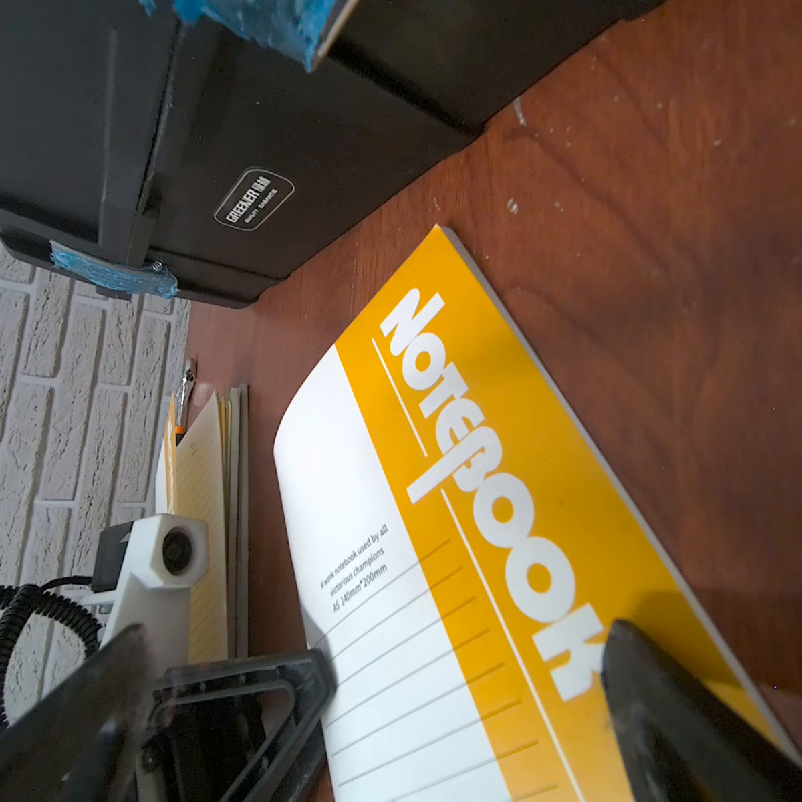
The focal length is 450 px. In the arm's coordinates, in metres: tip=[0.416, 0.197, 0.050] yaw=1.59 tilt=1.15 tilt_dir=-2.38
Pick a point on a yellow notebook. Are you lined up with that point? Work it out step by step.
Yellow notebook: at (476, 549)
Spot straight below the gripper: (517, 629)
Gap right in the image ≈ -0.013 m
Gap up in the image ≈ 0.017 m
Image right, in the arm's axes = (cos(yaw), sin(yaw)) = (cos(1.59), sin(1.59)) = (-0.019, 1.000)
Image up, in the arm's axes = (-sin(yaw), cos(yaw)) = (-1.000, -0.019)
Move = gap right · image right + gap up · image up = -0.013 · (-0.019, 1.000) + 0.017 · (-1.000, -0.019) = (-0.017, -0.013) m
New position = tip + move = (0.416, 0.197) + (-0.017, -0.013) = (0.399, 0.184) m
Distance to move = √((-0.017)² + (-0.013)²) = 0.021 m
Lined up (within 0.02 m)? 0.021 ≥ 0.02, so no
